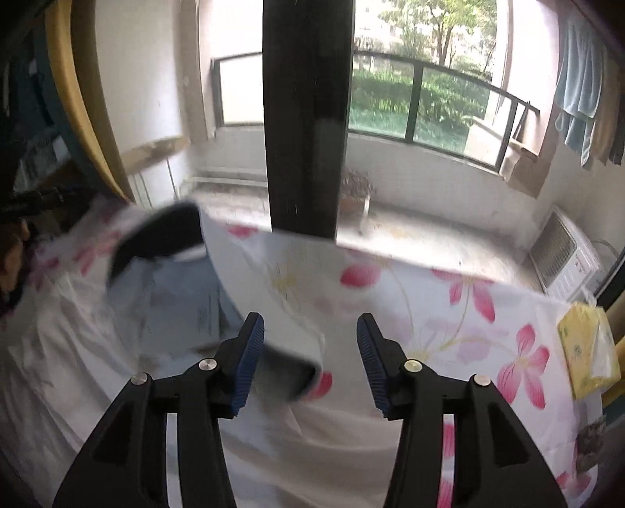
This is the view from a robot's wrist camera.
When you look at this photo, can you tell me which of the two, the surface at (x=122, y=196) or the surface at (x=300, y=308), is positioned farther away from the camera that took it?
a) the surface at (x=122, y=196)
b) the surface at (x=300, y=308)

a

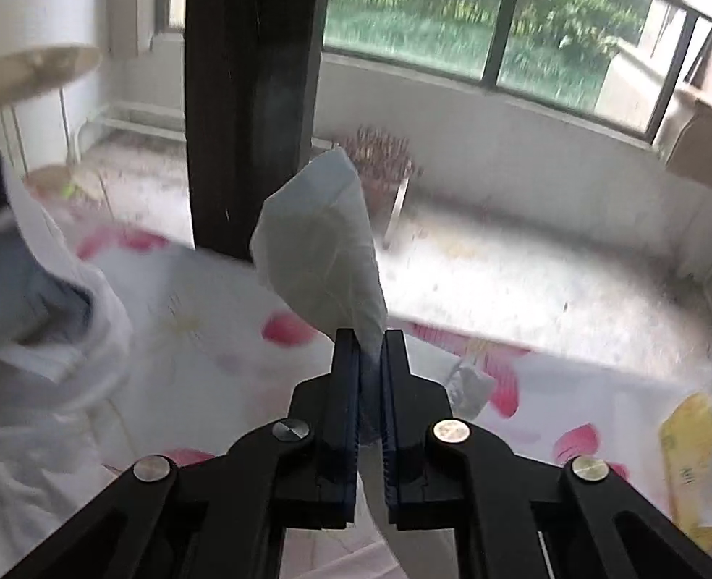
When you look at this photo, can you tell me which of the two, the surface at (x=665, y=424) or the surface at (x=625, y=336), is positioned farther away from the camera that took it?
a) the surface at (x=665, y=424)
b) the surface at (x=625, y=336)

b

